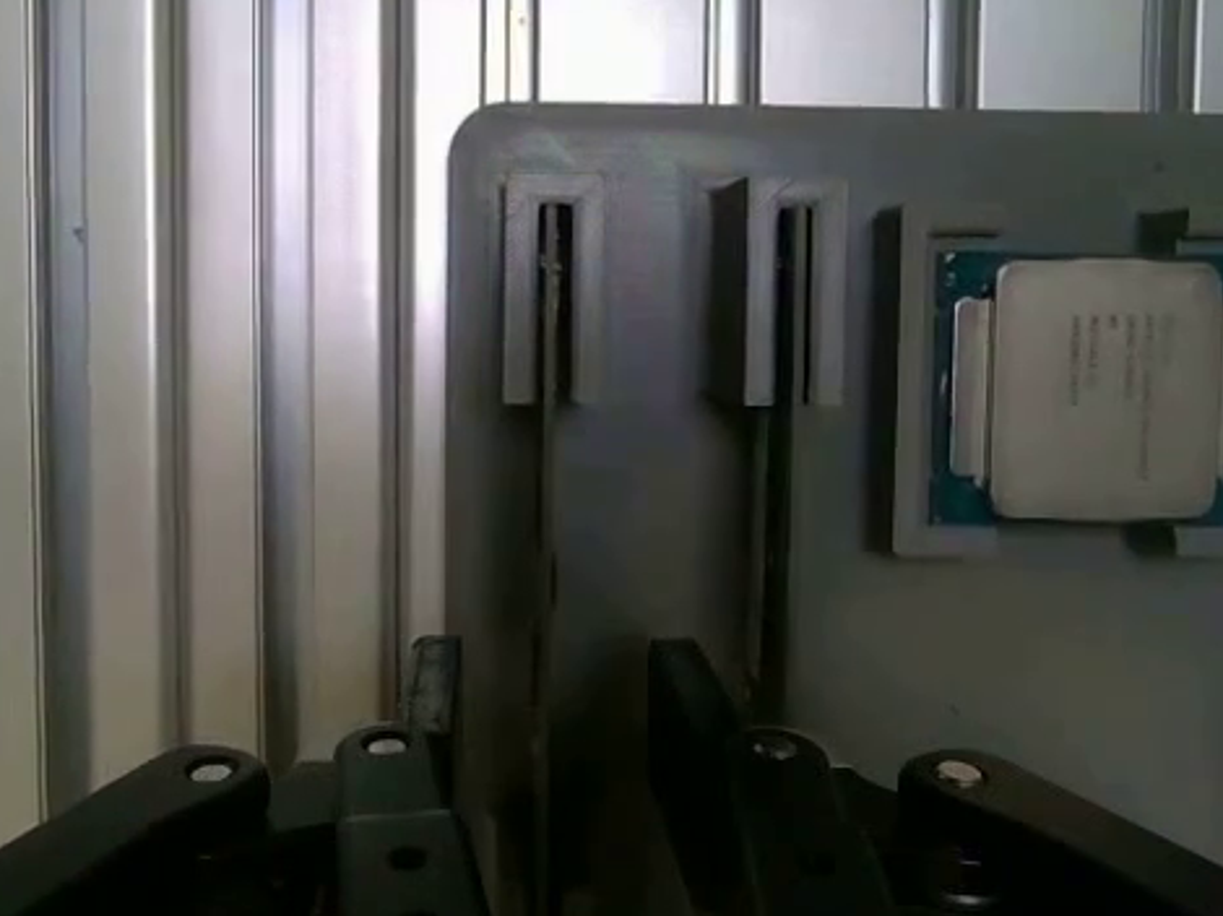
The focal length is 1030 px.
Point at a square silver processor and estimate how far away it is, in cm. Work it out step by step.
Pixel: (1109, 363)
Endpoints: (1107, 261), (1107, 521)
Span in the image = 521 − 261 = 260 px
Physical span ≈ 4.2 cm
Depth = focal length × physical span / span in the image = 1030 × 4.2 / 260 = 16.6 cm
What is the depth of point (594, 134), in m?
0.175
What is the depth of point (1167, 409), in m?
0.164
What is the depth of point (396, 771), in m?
0.101
